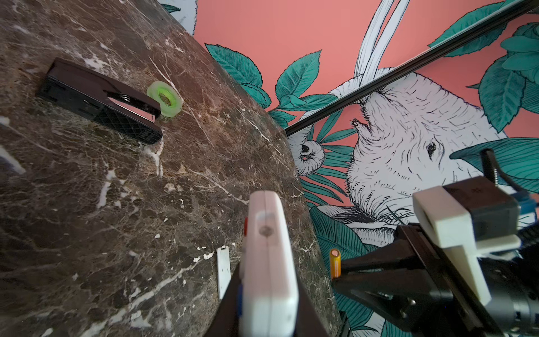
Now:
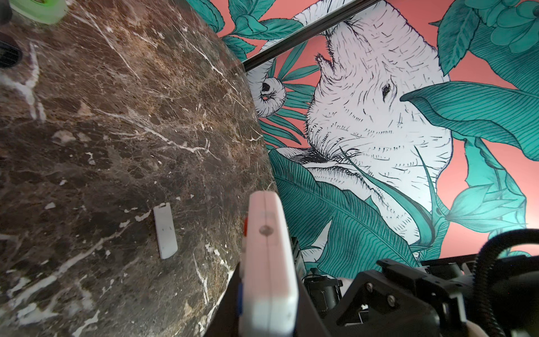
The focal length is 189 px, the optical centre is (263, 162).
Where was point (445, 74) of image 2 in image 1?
[499, 131]
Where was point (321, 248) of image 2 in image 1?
[377, 331]
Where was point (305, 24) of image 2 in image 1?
[339, 97]
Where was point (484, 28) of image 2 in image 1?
[533, 86]
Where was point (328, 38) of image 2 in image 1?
[363, 105]
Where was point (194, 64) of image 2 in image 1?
[249, 134]
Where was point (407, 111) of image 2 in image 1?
[461, 169]
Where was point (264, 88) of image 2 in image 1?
[303, 150]
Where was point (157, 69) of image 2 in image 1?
[224, 139]
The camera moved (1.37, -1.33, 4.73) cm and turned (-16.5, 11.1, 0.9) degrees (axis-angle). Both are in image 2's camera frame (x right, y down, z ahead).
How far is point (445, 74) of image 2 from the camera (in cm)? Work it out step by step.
Match in image 1: (499, 131)
Lens distortion: small, but non-square pixels can throw off triangulation
Depth by eye: about 61.6 cm
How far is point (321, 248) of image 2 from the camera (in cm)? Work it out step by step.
Match in image 1: (377, 331)
Lens distortion: small, but non-square pixels can throw off triangulation
Depth by eye: about 75.9 cm
